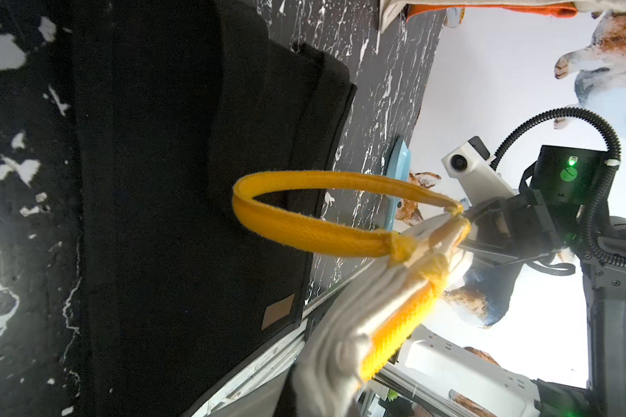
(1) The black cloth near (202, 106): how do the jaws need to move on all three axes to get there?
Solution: left by 69 mm, up by 69 mm, forward by 119 mm
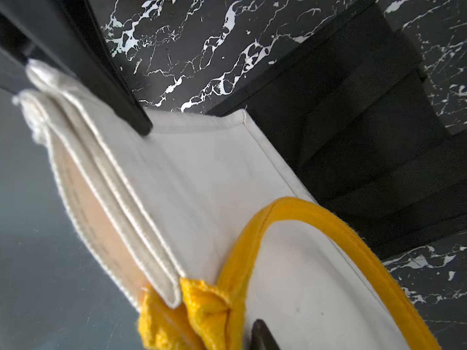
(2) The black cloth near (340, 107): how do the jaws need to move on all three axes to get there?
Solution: right by 136 mm, up by 65 mm, forward by 216 mm
